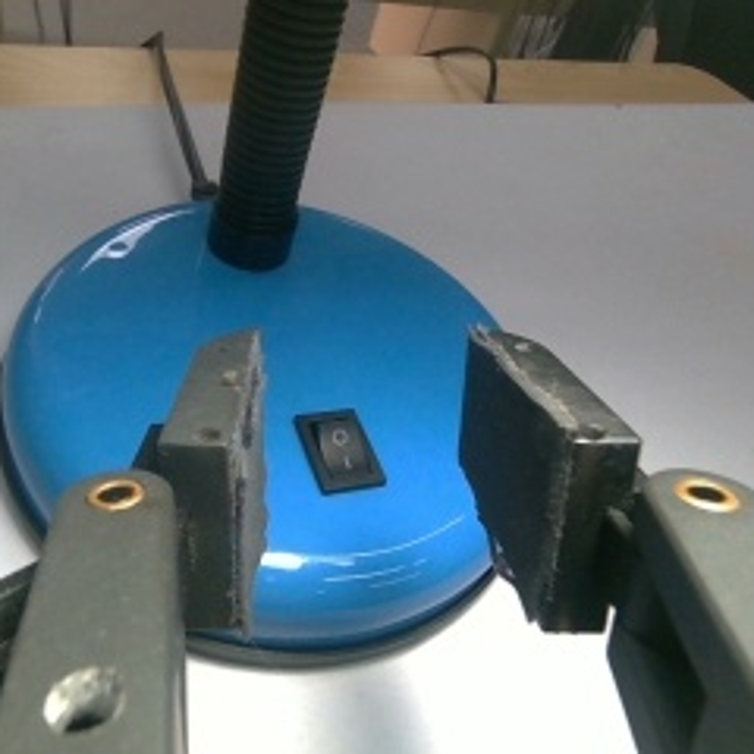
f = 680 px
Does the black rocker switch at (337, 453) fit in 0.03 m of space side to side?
Yes

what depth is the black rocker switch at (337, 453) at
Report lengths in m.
0.151 m

